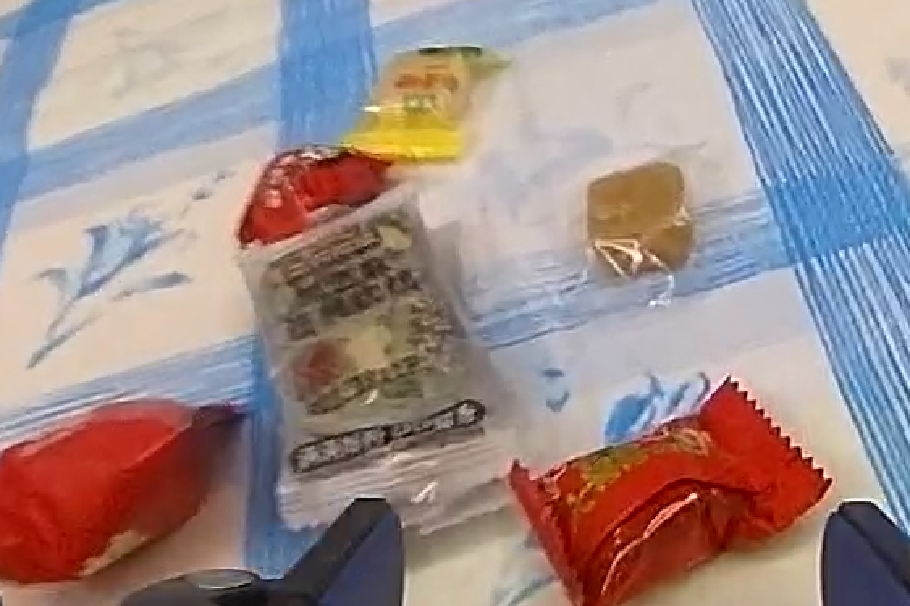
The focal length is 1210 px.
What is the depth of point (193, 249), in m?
0.295
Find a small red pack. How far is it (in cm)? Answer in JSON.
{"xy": [311, 189], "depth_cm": 27.9}
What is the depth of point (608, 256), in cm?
24.9
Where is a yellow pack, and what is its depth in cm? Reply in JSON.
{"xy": [429, 97], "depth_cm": 30.6}
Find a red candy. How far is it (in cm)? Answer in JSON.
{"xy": [669, 495], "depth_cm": 19.0}
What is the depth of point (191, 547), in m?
0.224
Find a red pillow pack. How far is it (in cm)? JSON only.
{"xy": [78, 487], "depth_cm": 20.6}
